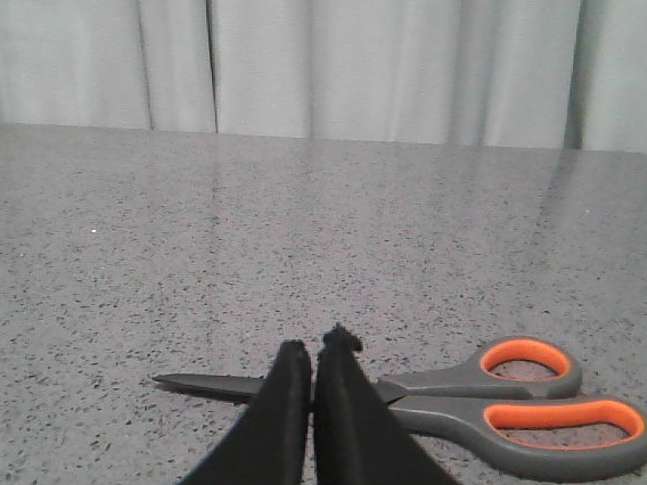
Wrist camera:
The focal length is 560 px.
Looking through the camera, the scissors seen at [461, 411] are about 227 mm away.
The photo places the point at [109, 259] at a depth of 346 mm.
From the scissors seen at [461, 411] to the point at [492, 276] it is 146 mm.
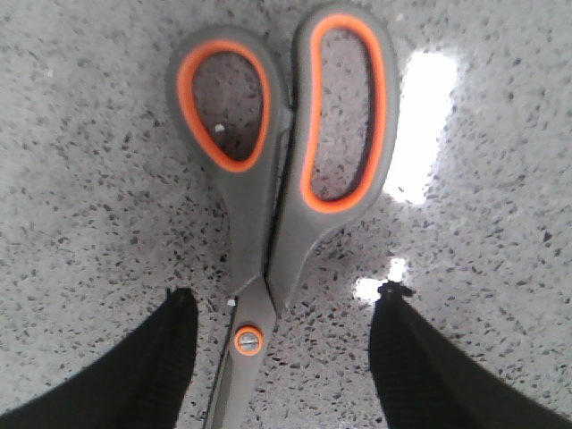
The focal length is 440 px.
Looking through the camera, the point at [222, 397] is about 172 mm away.
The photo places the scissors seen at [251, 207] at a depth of 152 mm.
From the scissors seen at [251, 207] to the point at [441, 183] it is 67 mm.
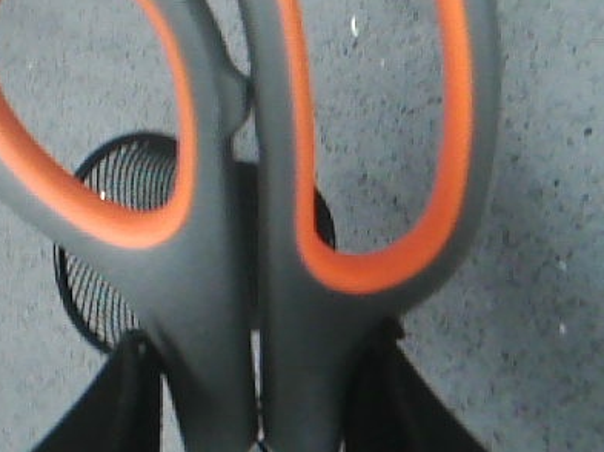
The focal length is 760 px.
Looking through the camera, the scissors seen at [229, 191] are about 105 mm away.
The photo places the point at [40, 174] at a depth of 105 mm.
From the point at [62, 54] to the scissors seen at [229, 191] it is 390 mm.
